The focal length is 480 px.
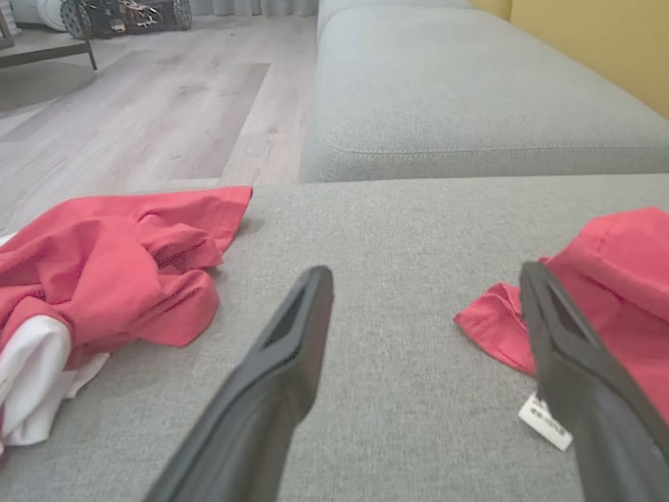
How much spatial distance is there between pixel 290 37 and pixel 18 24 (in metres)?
1.65

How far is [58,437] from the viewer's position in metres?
0.25

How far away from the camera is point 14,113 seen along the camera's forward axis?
1.82 m

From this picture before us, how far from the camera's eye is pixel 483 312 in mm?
261

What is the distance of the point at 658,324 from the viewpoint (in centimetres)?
23.2

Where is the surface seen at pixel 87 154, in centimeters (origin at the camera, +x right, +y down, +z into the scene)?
(-69.5, -27.8, 149.0)

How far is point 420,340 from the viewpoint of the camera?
26.5 cm

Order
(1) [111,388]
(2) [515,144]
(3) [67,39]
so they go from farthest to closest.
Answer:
(3) [67,39], (2) [515,144], (1) [111,388]

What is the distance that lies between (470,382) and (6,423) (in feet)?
0.70

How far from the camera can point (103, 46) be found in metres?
2.70

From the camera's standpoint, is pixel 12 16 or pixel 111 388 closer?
pixel 111 388

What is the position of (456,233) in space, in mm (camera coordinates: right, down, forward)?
(92, -13, 350)

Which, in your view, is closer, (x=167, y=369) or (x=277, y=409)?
(x=277, y=409)

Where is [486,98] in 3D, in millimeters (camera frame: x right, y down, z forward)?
(220, -224, 668)

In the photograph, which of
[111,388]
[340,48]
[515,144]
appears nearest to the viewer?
[111,388]

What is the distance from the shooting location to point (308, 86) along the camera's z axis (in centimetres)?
200.2

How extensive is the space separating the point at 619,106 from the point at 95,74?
7.230 feet

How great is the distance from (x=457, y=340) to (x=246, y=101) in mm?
1752

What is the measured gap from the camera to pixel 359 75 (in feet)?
2.62

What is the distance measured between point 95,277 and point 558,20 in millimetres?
1220

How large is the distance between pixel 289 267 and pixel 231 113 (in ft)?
5.01

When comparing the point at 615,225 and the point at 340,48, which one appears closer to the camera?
the point at 615,225

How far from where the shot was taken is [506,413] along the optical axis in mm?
221
